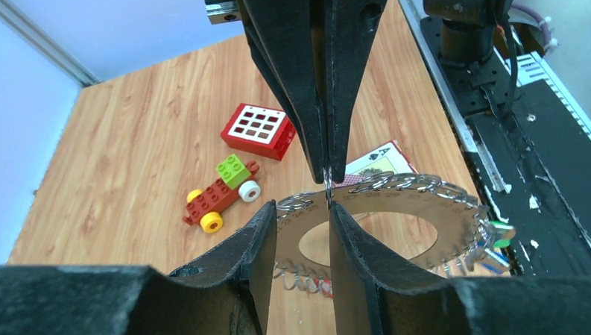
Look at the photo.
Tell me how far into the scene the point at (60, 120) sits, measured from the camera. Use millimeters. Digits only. 715
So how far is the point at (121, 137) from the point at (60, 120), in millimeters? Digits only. 222
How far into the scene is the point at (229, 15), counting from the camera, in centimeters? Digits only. 15.5
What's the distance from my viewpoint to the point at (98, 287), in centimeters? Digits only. 3.3
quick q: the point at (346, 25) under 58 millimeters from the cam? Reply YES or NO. NO
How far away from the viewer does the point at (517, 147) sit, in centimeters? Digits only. 35.3
